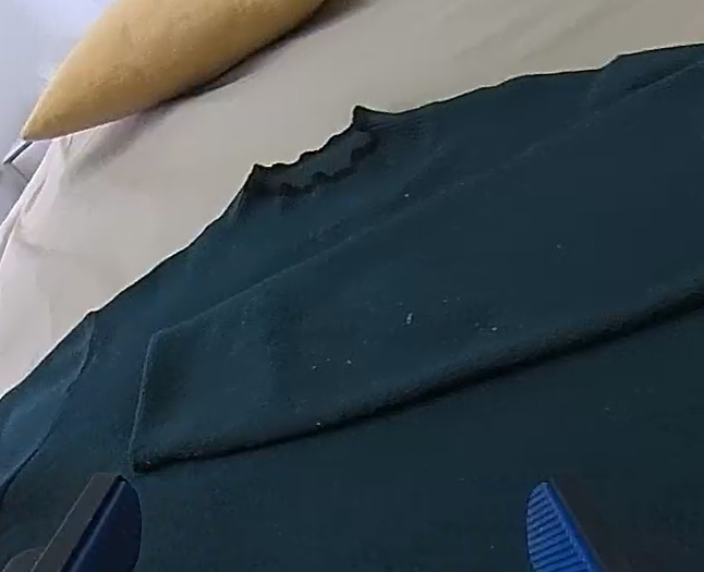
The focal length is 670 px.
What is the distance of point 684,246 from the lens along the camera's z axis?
0.234 meters

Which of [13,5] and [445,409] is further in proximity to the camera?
[13,5]

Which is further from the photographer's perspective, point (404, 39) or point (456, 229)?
point (404, 39)

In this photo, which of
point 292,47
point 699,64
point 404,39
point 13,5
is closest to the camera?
point 699,64

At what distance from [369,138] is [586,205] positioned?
0.183m

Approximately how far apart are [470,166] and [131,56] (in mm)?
525

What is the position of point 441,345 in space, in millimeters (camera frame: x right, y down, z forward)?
(37, 25, 278)

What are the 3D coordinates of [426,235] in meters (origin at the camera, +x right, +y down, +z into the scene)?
(0.036, -0.025, 0.327)

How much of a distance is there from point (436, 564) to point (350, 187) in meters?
0.244

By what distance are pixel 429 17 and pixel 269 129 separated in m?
0.161

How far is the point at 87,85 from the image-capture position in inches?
28.79

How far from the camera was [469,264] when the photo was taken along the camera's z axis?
0.979 feet

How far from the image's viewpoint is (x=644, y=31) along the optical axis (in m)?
0.337

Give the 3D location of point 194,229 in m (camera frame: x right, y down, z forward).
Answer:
(-0.121, -0.044, 0.508)

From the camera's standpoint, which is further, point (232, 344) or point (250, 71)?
point (250, 71)

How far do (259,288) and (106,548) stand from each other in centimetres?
28.4

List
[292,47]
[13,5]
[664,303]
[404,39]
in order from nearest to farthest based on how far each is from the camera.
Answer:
[664,303]
[404,39]
[292,47]
[13,5]

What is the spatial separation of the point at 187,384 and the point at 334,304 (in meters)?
0.095

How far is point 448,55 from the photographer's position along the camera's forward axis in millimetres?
449

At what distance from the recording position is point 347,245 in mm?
360

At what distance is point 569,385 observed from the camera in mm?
231

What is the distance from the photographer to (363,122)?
44.0 cm

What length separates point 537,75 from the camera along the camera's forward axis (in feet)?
1.196
